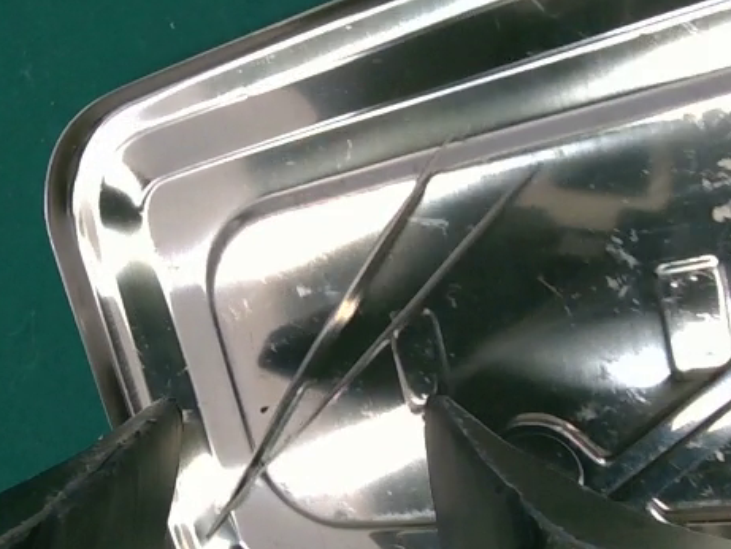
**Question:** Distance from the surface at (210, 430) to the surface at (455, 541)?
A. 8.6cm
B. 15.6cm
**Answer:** A

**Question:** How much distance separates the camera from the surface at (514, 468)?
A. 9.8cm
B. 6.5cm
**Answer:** A

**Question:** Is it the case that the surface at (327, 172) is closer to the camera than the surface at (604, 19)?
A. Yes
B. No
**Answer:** B

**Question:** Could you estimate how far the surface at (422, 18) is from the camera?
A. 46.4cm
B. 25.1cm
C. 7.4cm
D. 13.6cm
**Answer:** D

